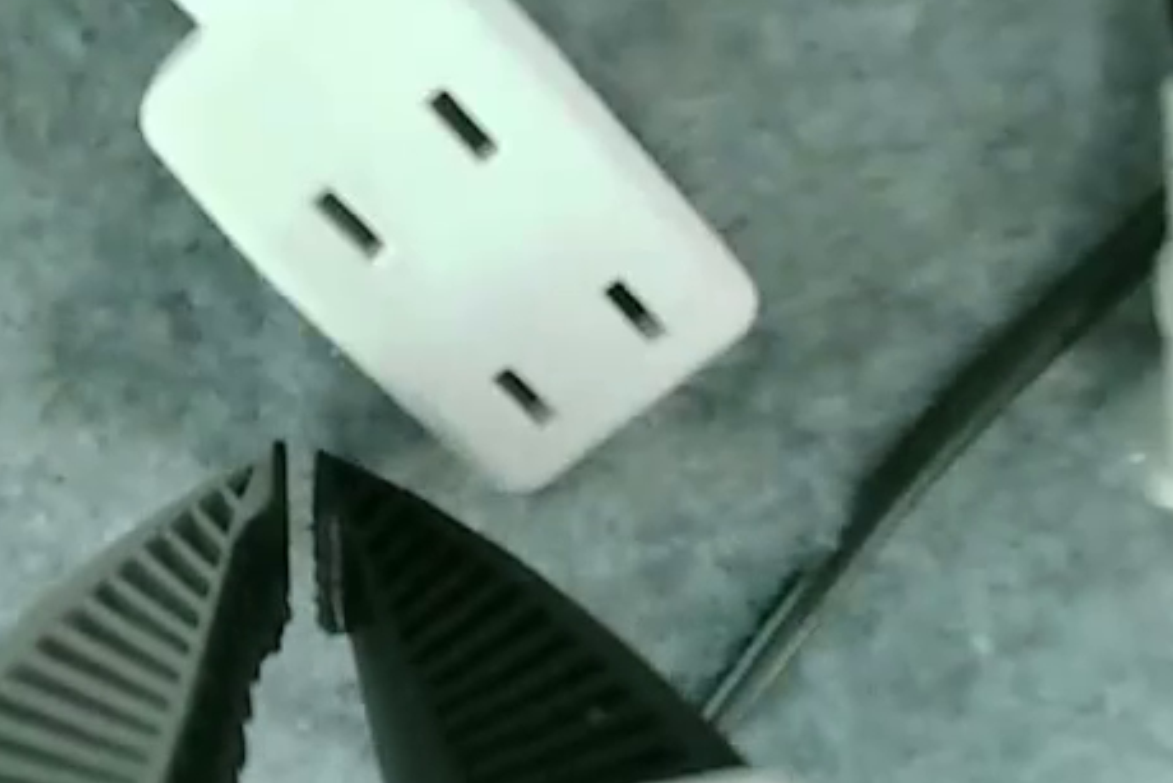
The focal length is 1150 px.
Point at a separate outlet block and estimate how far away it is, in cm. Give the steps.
Pixel: (371, 118)
Opposite edges: (281, 289), (549, 43)
Size in pixels = sqrt((549 - 281)**2 + (289 - 43)**2) = 364 px
Actual size ~ 3.0 cm
Distance from the camera = focal length * actual size / size in pixels = 1150 * 3.0 / 364 = 9.5 cm
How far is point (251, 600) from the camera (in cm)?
10.4
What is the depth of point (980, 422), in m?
0.12
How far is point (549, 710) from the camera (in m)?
0.09
